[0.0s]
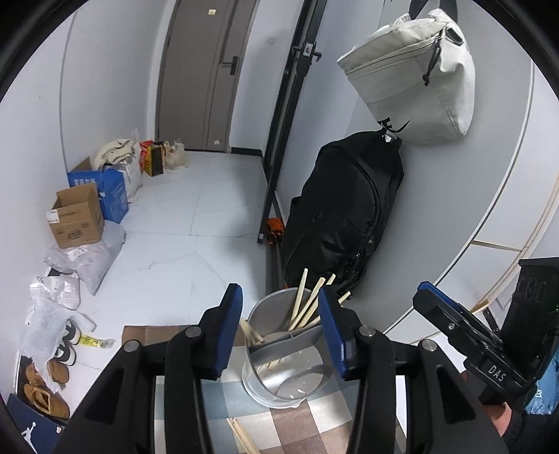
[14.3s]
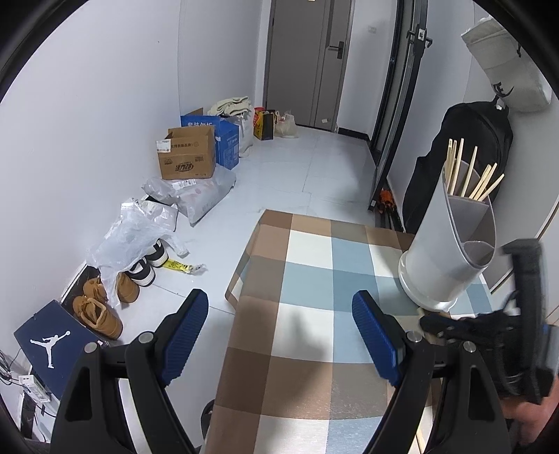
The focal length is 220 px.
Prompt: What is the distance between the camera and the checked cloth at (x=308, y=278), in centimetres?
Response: 26.6 centimetres.

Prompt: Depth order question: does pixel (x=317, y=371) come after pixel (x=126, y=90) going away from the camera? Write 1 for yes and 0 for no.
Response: 0

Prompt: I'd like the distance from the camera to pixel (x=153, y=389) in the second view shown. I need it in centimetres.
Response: 4.5 centimetres.

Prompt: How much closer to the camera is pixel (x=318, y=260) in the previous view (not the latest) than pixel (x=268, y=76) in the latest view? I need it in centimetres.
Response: 142.4 centimetres.

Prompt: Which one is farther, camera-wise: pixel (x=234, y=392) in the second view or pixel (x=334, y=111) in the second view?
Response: Pixel (x=334, y=111) in the second view.

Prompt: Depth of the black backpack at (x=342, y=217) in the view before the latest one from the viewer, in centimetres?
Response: 40.6 centimetres.

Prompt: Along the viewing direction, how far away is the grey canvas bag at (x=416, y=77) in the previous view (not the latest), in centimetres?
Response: 18.4 centimetres.

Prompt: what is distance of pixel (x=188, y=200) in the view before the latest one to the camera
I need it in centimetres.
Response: 137.4 centimetres.

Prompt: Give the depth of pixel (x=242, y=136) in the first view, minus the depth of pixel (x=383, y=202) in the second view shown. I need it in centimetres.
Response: 108.9 centimetres.

